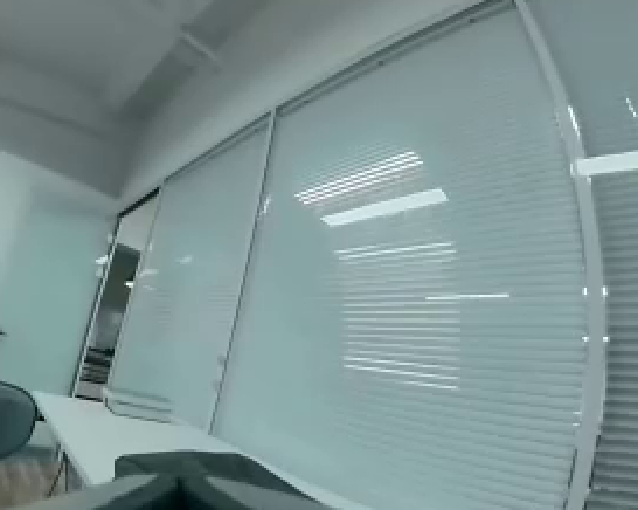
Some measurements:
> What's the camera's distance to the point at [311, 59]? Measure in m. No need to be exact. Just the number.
1.71
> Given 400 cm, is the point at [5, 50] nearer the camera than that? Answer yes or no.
yes
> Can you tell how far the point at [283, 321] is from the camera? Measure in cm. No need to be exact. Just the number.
121
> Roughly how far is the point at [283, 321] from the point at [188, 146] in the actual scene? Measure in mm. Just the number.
1693
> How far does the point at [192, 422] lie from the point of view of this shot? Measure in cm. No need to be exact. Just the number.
125
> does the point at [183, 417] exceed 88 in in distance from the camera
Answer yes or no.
no
